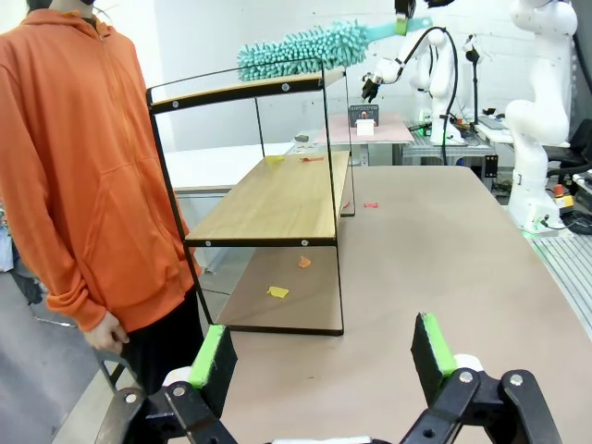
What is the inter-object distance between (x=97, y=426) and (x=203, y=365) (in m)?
1.581

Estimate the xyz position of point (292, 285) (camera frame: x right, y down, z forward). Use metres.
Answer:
(-0.007, 0.101, 0.583)

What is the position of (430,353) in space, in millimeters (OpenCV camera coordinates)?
(48, 45, 107)

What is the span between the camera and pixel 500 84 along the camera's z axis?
301.2cm

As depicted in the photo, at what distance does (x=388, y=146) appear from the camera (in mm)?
3047

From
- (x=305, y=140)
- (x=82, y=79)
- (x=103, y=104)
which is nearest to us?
(x=82, y=79)

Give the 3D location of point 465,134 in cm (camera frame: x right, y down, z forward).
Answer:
(117.0, -64.4, 205.9)

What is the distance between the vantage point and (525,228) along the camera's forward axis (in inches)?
34.30

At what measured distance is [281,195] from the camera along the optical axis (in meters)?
0.529

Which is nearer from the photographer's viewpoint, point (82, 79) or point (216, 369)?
point (216, 369)

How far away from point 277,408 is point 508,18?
4.147 metres

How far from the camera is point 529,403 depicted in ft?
0.225

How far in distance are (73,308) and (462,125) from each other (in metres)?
2.430

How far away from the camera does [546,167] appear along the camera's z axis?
31.83 inches

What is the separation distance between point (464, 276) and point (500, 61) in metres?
3.610

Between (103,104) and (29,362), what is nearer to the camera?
(103,104)

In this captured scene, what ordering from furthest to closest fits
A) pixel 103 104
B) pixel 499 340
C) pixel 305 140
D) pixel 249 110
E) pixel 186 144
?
pixel 249 110, pixel 305 140, pixel 186 144, pixel 103 104, pixel 499 340

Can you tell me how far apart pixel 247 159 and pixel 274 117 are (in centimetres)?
238.5

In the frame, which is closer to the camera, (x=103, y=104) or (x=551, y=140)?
(x=103, y=104)

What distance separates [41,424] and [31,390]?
17.2cm

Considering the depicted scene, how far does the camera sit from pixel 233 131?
282.5 cm

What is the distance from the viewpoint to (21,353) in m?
1.155

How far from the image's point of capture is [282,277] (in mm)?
605
